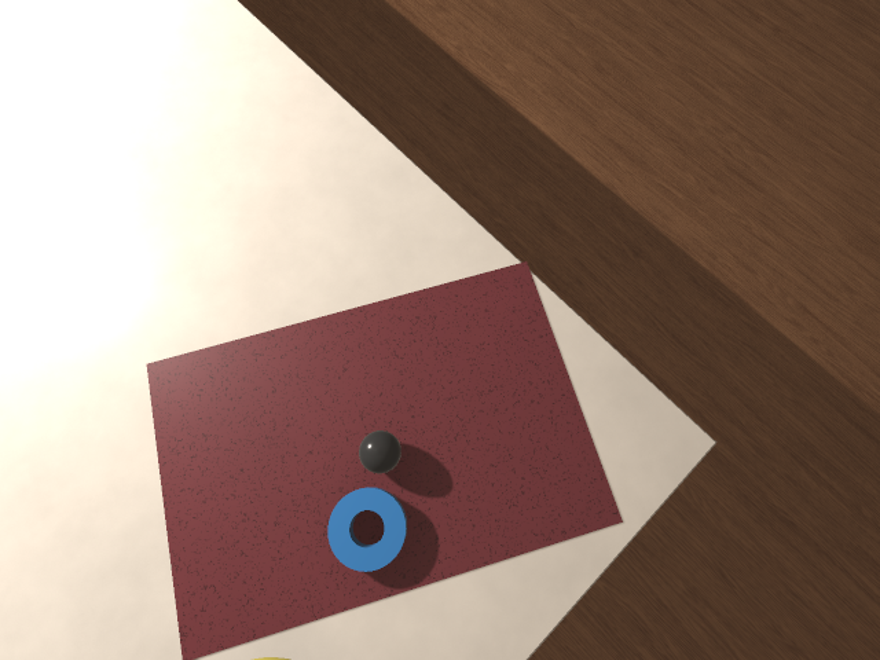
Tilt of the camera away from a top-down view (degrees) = 16
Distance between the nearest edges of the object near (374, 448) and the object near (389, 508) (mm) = 14
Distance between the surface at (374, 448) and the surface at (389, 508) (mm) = 58
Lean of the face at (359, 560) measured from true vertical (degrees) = 90
